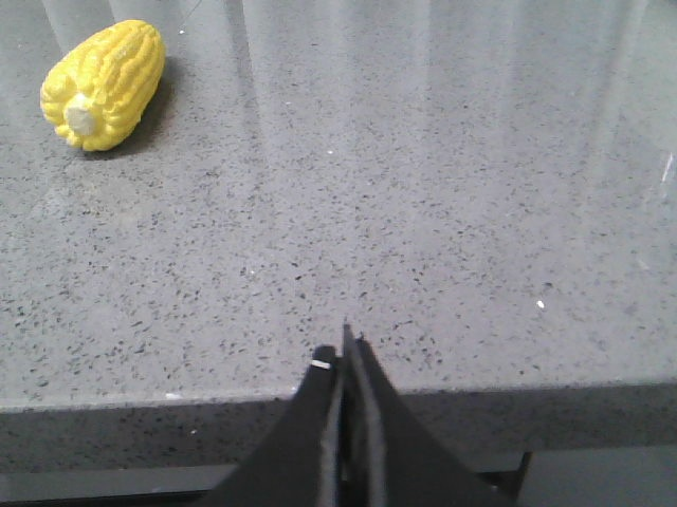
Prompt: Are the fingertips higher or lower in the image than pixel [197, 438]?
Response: The fingertips are higher in the image.

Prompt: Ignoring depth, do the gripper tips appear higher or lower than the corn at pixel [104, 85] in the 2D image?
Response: In the 2D image, the gripper tips appear lower than the corn at pixel [104, 85].

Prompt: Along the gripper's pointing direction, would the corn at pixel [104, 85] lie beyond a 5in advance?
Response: yes

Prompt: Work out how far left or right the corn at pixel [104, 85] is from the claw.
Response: Roughly 0.129m to the left.

